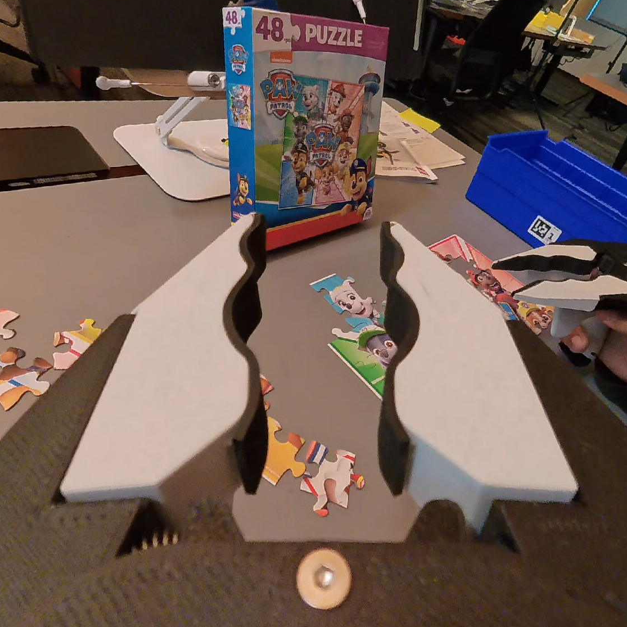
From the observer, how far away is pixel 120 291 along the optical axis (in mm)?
383

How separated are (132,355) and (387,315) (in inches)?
2.35

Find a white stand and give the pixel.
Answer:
[171, 151]

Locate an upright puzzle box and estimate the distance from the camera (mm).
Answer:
[309,128], 424 mm

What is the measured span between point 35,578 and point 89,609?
11 millimetres

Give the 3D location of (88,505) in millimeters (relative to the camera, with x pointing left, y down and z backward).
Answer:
(30, 25, -65)

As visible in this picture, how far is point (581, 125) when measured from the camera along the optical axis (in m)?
4.241

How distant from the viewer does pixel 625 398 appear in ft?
1.452

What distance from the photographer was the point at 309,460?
1.078ft

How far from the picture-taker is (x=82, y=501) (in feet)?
0.216

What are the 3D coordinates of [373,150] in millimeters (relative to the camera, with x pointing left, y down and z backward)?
(-70, -191, -502)

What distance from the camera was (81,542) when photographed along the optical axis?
0.061 metres

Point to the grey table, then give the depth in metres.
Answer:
(37, 256), 0.384 metres

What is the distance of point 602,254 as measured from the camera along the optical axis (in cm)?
40.2

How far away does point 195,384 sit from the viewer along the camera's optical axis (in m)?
0.081
